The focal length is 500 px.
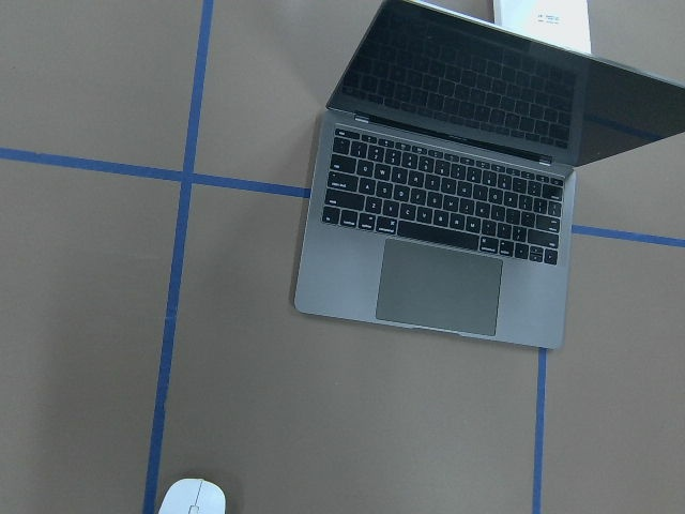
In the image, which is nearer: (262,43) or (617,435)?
(262,43)

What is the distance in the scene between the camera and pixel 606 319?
1.907 ft

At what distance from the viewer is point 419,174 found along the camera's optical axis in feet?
1.757

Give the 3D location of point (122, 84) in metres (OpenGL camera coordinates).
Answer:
(-0.213, 0.170, -0.481)

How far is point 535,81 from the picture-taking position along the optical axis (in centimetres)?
39.6

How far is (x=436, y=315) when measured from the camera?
527 mm

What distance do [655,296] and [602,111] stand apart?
289mm

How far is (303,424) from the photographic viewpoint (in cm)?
49.0

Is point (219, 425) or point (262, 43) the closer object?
point (219, 425)

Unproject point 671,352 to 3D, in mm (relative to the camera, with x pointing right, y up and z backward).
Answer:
(398, -113, -598)

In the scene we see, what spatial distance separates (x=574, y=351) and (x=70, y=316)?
1.734 feet

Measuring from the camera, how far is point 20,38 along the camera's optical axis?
1.520 feet

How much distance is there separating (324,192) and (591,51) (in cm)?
39.0

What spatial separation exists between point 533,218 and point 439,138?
0.462 ft

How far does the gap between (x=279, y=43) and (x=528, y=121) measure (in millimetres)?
265

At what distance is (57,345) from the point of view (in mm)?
447

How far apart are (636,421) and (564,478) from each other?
0.114 meters

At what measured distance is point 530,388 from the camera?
0.551m

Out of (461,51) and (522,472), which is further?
(522,472)

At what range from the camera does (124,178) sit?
18.64 inches

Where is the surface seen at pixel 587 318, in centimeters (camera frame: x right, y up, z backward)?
(28.3, -6.9, -57.5)

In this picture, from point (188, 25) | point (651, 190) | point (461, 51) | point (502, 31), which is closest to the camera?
point (502, 31)

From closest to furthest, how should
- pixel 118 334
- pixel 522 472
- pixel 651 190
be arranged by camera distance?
pixel 118 334 → pixel 522 472 → pixel 651 190
